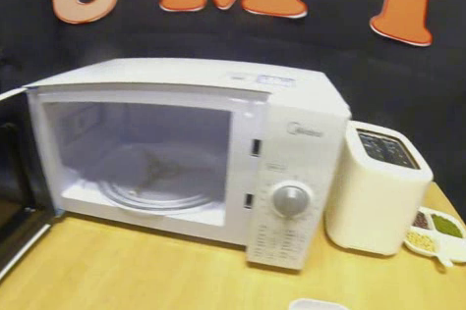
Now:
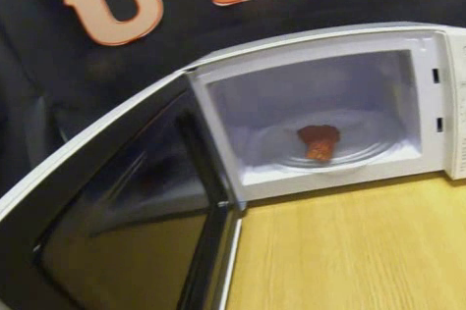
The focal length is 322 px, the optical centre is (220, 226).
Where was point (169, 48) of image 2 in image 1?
[116, 37]
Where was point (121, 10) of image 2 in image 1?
out of view
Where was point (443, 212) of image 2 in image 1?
[212, 287]
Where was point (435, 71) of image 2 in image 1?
[256, 142]
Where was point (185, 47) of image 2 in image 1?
[129, 41]
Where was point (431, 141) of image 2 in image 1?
[235, 214]
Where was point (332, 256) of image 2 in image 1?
[81, 286]
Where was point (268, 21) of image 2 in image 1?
[205, 37]
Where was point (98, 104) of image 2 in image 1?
[39, 73]
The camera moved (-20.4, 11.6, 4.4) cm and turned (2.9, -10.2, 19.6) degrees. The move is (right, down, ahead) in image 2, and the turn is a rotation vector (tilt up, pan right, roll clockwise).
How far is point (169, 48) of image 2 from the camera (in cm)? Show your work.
Match in image 1: (116, 37)
Lens distortion: too large to triangulate
Estimated depth ~ 73.0 cm
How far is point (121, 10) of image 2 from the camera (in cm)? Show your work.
Match in image 1: out of view, so can't triangulate
Estimated depth ~ 64.5 cm
